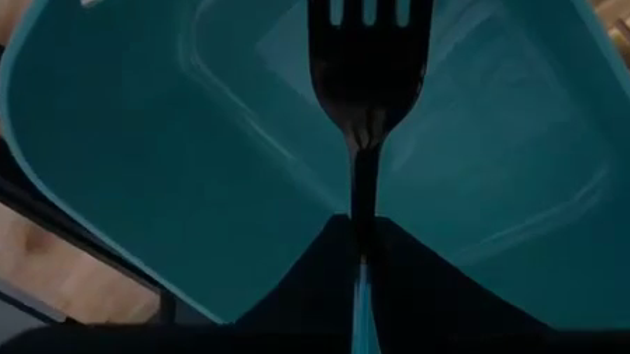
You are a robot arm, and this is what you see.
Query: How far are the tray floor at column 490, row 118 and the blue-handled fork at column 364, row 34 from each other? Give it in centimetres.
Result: 10.3 cm
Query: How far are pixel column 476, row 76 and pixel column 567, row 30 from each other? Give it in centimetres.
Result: 3.4 cm
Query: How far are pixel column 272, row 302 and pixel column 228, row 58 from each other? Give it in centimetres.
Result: 13.4 cm
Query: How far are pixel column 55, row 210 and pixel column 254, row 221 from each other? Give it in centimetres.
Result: 11.1 cm
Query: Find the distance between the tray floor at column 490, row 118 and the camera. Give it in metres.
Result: 0.178 m
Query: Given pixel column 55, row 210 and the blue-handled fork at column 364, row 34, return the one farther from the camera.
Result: Pixel column 55, row 210
